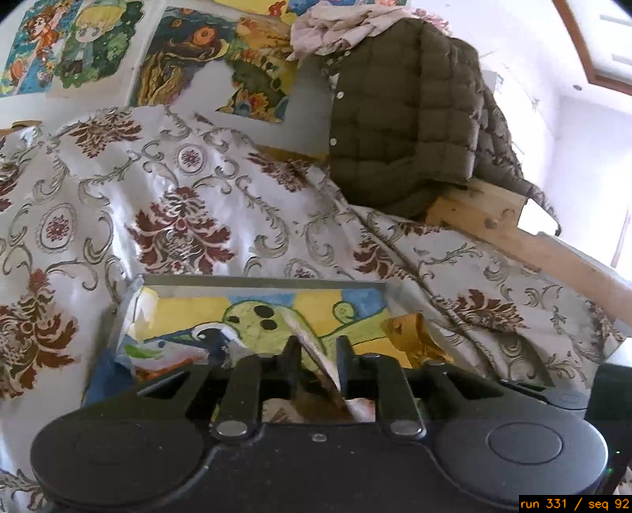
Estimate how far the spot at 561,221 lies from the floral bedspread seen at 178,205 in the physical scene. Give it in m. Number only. 2.921
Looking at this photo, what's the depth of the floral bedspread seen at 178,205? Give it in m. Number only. 0.400
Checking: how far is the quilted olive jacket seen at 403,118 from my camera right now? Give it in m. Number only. 0.630
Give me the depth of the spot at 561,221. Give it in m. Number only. 1.998
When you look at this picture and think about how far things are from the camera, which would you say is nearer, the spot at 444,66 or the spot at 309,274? spot at 309,274
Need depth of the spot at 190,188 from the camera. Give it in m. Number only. 0.431
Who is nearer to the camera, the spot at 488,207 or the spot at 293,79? spot at 488,207
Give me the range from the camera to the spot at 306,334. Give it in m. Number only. 0.337
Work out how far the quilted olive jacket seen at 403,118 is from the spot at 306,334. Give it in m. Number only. 0.576
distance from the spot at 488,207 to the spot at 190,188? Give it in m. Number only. 0.581
